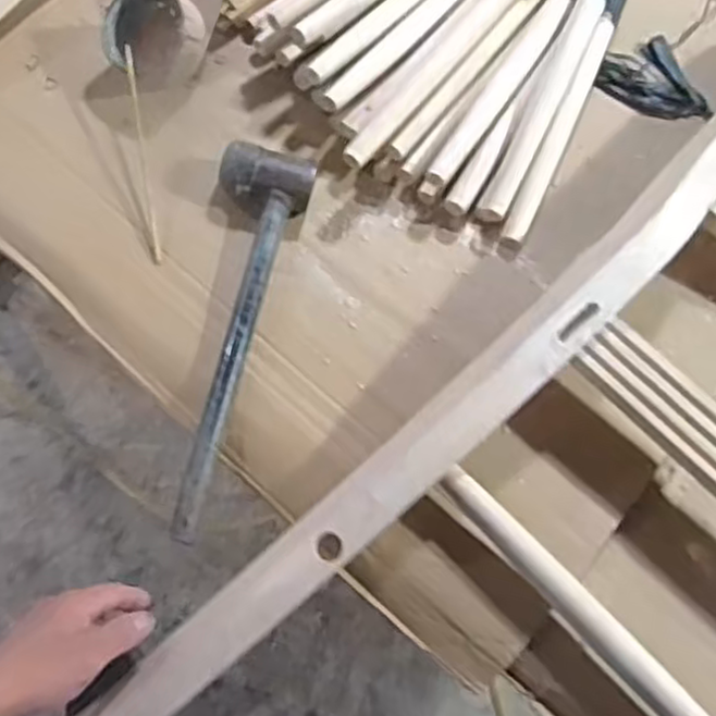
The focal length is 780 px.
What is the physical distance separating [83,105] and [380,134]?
11.12 inches

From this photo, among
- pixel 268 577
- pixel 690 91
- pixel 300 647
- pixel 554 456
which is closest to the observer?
pixel 268 577

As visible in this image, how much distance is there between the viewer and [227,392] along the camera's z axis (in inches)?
23.27

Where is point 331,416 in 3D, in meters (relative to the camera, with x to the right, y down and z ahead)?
(-0.023, 0.044, 0.610)

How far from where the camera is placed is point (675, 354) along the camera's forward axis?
2.237 feet

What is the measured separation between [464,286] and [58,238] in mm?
347

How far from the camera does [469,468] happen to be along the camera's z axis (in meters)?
0.618

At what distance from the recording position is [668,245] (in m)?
0.605

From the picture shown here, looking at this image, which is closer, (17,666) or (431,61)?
(17,666)

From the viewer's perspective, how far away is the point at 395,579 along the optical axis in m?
0.590

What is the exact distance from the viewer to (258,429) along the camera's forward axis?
0.602 metres

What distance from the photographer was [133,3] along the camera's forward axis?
66.3 centimetres

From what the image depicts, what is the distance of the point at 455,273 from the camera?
678 mm

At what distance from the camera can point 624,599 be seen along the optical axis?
1.963 feet

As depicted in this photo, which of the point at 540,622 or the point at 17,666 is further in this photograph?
the point at 540,622

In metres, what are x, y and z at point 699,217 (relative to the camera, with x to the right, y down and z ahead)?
(0.247, -0.106, 0.621)

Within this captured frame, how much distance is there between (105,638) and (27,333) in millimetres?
1033

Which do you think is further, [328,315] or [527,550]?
[328,315]

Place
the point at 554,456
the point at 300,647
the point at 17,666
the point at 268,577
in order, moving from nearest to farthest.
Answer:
the point at 17,666, the point at 268,577, the point at 554,456, the point at 300,647

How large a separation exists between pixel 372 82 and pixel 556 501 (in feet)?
1.228

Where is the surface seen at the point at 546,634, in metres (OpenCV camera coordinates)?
(0.126, 0.191, 0.580)

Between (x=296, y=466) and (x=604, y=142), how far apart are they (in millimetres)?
423

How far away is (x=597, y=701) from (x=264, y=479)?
0.272 metres
